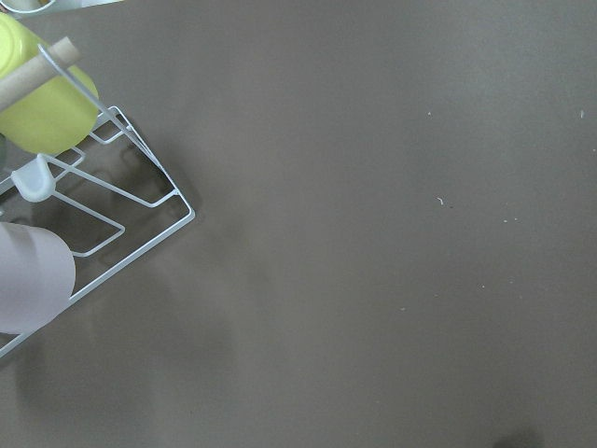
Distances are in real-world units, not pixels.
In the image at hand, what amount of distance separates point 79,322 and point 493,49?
0.467m

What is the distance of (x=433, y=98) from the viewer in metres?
0.419

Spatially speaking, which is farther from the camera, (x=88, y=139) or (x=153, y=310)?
(x=88, y=139)

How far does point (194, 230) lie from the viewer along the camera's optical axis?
0.395m

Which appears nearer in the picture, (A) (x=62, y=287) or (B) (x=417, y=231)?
(A) (x=62, y=287)

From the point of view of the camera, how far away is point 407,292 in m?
0.381

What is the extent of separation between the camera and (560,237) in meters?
0.390

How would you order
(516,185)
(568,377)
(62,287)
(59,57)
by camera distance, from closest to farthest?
(59,57) < (62,287) < (568,377) < (516,185)

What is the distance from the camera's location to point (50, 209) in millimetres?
401

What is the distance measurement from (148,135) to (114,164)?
0.042 meters

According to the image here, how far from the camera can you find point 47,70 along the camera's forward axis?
0.778 ft

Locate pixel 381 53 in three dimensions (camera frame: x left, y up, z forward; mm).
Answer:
(-82, 171, 429)

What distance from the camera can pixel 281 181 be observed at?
0.404 m

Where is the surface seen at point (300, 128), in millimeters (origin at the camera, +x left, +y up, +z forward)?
(-2, 94, 414)

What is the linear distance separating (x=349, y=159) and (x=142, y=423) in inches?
11.52

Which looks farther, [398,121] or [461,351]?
[398,121]

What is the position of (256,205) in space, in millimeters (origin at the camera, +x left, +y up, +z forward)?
(39, 19, 399)

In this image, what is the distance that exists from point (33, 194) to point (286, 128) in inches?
9.26

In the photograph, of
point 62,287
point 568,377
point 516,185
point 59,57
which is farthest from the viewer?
point 516,185

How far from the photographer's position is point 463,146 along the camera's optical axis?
0.409 meters

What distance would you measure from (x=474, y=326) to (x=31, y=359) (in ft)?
1.260

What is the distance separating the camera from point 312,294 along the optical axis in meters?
0.382

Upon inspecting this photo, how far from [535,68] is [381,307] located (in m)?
0.281
